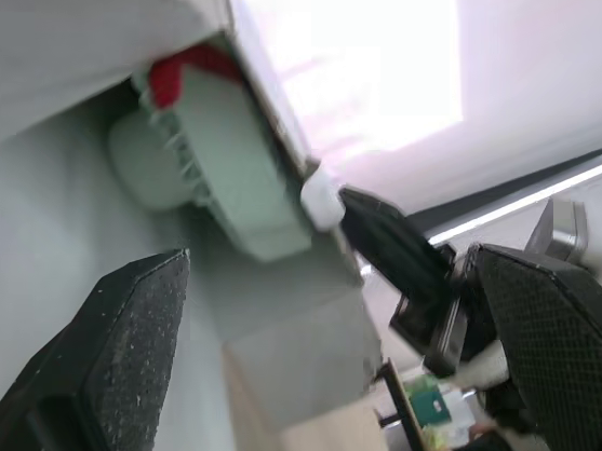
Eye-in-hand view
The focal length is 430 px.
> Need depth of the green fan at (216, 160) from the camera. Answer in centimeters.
The camera is 14 centimeters from the green fan at (216, 160).
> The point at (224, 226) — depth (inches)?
6 inches.
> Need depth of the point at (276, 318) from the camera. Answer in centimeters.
The depth is 22 centimeters.
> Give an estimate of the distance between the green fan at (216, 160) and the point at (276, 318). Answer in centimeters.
Approximately 11 centimeters.
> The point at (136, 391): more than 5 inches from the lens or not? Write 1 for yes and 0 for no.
0
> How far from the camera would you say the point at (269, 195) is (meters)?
Depth: 0.15 meters.
